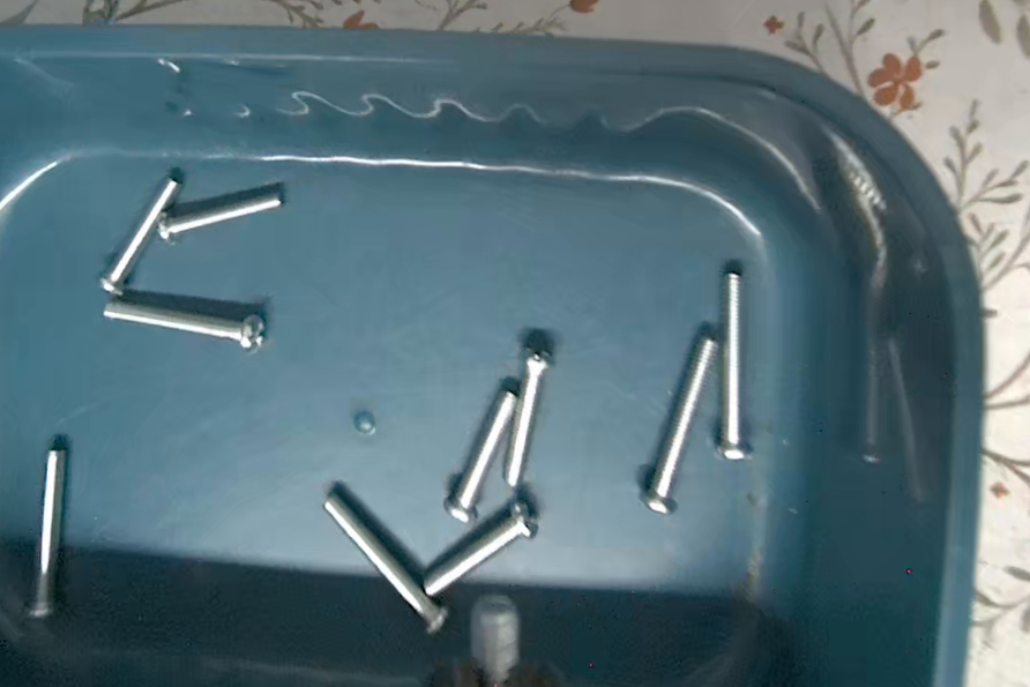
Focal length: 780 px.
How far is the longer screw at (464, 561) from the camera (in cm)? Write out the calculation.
True span ≈ 3.6 cm
Edge pixels: (423, 591), (532, 512)
Span in pixels = √((532 - 423)² + (591 - 512)²) = 135 px
Distance = focal length × true span / span in pixels = 780 × 3.6 / 135 = 20.8 cm
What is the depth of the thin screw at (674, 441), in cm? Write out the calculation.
True span ≈ 4.6 cm
Edge pixels: (656, 512), (705, 328)
Span in pixels = √((705 - 656)² + (512 - 328)²) = 190 px
Distance = focal length × true span / span in pixels = 780 × 4.6 / 190 = 18.9 cm
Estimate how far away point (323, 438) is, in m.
0.21
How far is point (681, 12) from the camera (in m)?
0.20
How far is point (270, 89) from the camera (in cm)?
16.8
